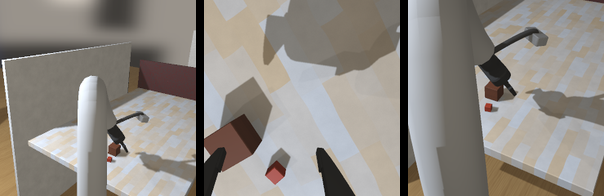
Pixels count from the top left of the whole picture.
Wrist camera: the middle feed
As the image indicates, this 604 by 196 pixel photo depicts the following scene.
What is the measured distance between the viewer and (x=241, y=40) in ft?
0.62

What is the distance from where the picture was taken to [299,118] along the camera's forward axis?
0.20 metres

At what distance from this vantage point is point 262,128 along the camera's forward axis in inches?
7.93

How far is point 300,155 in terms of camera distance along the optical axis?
0.20 meters

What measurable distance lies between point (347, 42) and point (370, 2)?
0.04 metres

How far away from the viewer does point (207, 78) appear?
194 millimetres

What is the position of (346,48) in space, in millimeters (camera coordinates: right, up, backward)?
(49, 55, -191)

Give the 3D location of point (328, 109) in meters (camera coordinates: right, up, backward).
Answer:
(0.032, -0.015, -0.199)

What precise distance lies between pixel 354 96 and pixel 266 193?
17.5 cm

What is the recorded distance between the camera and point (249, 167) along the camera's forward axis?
0.21 m

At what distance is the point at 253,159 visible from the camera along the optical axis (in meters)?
0.21

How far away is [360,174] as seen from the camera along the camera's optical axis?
0.21 m
